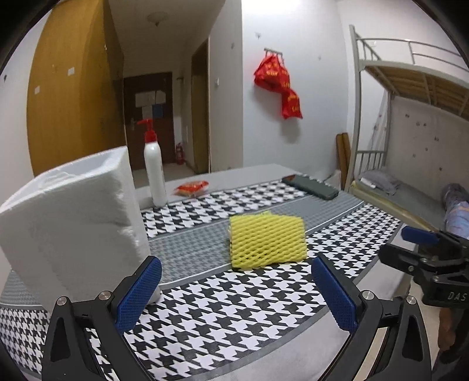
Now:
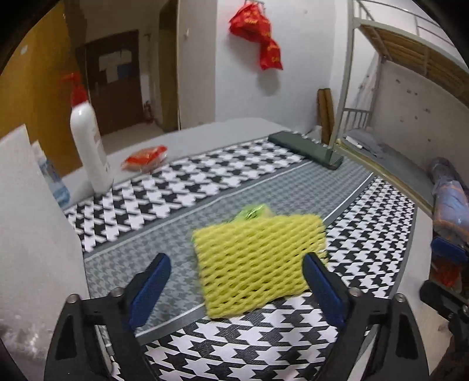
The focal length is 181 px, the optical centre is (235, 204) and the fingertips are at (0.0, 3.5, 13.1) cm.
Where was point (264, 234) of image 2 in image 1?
[266, 222]
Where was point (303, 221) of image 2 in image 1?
[289, 218]
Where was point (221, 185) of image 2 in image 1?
[245, 208]
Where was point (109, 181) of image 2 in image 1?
[165, 200]
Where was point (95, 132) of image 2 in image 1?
[161, 163]
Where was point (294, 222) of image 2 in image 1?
[284, 218]
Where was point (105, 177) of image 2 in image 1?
[164, 196]
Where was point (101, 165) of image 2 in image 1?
[163, 187]
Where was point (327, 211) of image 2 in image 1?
[316, 224]
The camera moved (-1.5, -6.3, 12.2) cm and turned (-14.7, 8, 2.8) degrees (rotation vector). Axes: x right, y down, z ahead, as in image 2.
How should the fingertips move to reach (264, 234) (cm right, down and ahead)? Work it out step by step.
Match in image 1: (266, 222)
Lens distortion: small
Without the rotation = (266, 222) rotated by (14.7, -8, -2.8) degrees = (240, 174)
Parallax in y = 174 − 234 = -60 px
Pixels from centre = 174 − 204 = -30 px
Depth = (focal length × move down − pixels from centre × move ahead) / parallax = (181 × (-6.3) − (-30) × 12.2) / (-60) = (-1140.3 − (-366)) / (-60) = -774.3 / (-60) = 12.9 cm
Right of the camera = (x − centre x) × depth / focal length = (264 − 235) × 12.9 / 181 = 2.1 cm
Down from the camera = (y − centre y) × depth / focal length = (234 − 204) × 12.9 / 181 = 2.1 cm
Offset = (right, down, depth) − fingertips = (2.1, 2.1, 12.9) − (0.0, 3.5, 13.1) = (2.1, -1.4, -0.2) cm
Would closing now pinch that exact spot? maybe
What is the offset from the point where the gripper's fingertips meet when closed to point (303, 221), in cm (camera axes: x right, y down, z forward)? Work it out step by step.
Match in image 1: (289, 218)
Lens distortion: small
Without the rotation = (289, 218) rotated by (14.7, -8, -2.8) degrees = (262, 169)
Parallax in y = 169 − 221 = -52 px
Pixels from centre = 169 − 204 = -35 px
Depth = (focal length × move down − pixels from centre × move ahead) / parallax = (181 × (-6.3) − (-35) × 12.2) / (-52) = (-1140.3 − (-427)) / (-52) = -713.3 / (-52) = 13.7 cm
Right of the camera ≈ 5.4 cm
Down from the camera ≈ 1.4 cm
Offset = (right, down, depth) − fingertips = (5.4, 1.4, 13.7) − (0.0, 3.5, 13.1) = (5.4, -2.1, 0.6) cm
Would closing now pinch that exact spot? no
